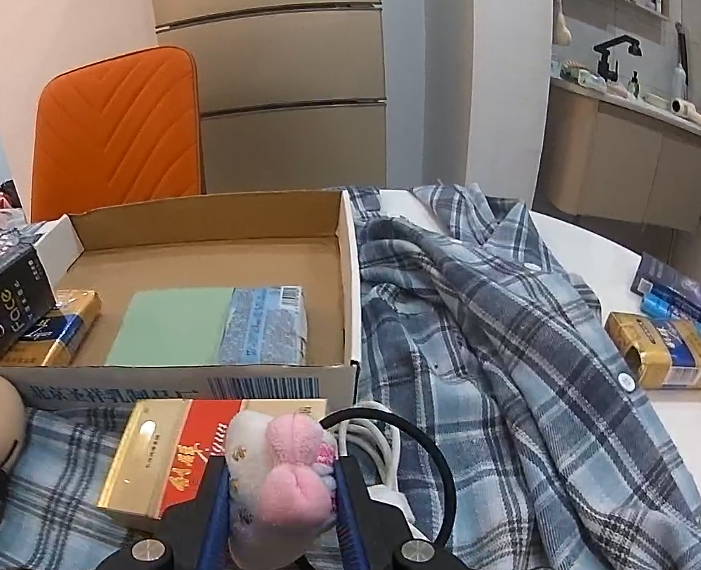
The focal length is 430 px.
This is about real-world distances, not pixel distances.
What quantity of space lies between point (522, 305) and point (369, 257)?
128 mm

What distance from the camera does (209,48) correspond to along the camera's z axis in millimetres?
867

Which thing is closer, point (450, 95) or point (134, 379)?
point (134, 379)

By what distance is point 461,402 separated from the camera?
202 mm

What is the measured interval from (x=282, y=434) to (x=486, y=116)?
117.8 centimetres

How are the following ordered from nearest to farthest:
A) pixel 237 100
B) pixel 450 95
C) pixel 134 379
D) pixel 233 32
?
pixel 134 379
pixel 233 32
pixel 237 100
pixel 450 95

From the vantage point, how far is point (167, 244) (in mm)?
335

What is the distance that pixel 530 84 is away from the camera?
1.037 m

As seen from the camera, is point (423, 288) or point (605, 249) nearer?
point (423, 288)

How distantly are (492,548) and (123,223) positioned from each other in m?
0.344

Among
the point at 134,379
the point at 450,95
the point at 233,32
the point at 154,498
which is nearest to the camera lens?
the point at 154,498

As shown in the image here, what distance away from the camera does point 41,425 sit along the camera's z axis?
164 mm

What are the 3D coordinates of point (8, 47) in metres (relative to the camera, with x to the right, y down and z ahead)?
(-1.223, -1.009, 1.084)

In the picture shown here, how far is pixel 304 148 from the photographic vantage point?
103.3 cm

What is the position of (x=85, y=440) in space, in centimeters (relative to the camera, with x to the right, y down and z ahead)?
(-12.6, 7.2, 16.9)

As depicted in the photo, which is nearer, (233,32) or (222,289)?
(222,289)

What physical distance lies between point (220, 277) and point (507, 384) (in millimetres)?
202

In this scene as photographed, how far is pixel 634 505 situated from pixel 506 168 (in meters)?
1.175

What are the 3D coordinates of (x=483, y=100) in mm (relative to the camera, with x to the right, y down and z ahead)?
(373, -507, 1066)

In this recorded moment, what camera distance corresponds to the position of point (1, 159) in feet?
7.861

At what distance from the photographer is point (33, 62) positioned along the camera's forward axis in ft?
3.789

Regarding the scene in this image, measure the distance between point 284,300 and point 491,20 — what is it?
1089mm

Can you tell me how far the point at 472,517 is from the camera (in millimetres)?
153
